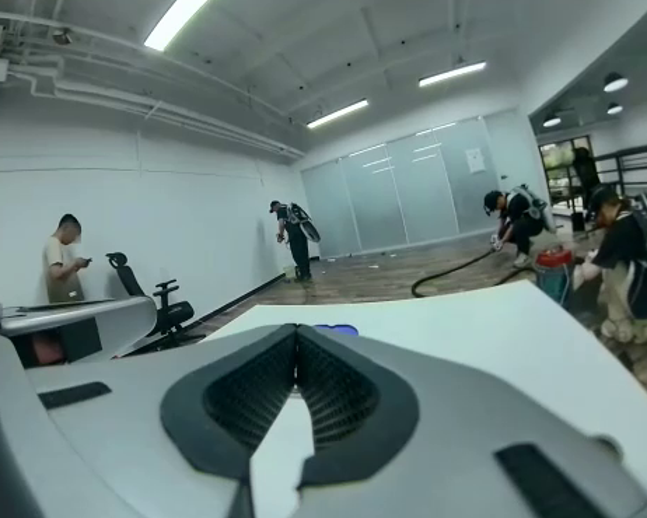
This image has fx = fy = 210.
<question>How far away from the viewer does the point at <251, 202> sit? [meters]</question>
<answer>The camera is 3.563 meters from the point at <251, 202>.</answer>
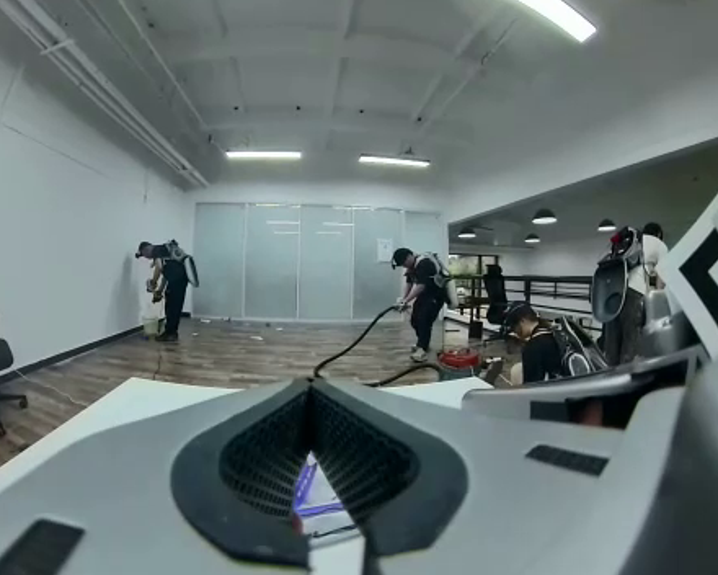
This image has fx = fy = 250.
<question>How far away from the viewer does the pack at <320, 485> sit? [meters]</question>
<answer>The camera is 0.235 meters from the pack at <320, 485>.</answer>
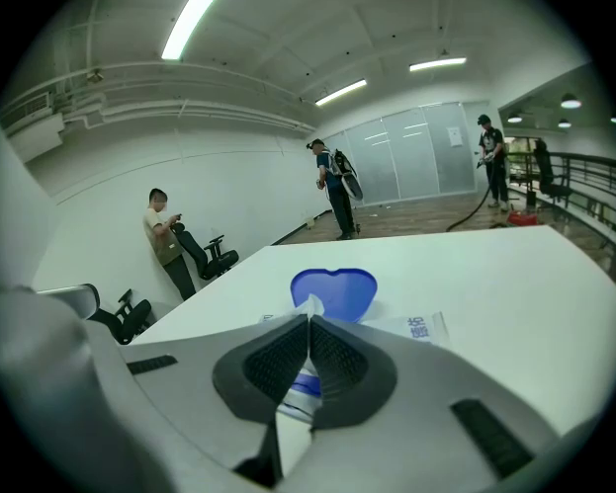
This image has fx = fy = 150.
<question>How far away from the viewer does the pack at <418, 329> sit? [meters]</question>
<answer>The camera is 0.107 meters from the pack at <418, 329>.</answer>
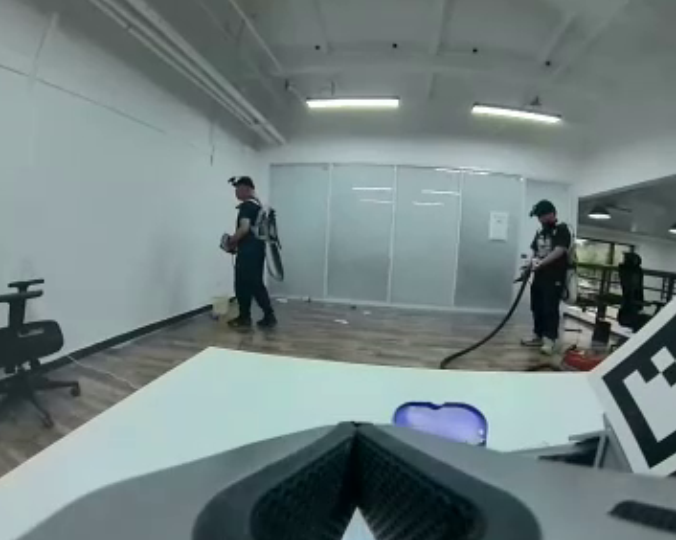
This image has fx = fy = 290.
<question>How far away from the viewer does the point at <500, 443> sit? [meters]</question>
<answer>The camera is 0.277 meters from the point at <500, 443>.</answer>
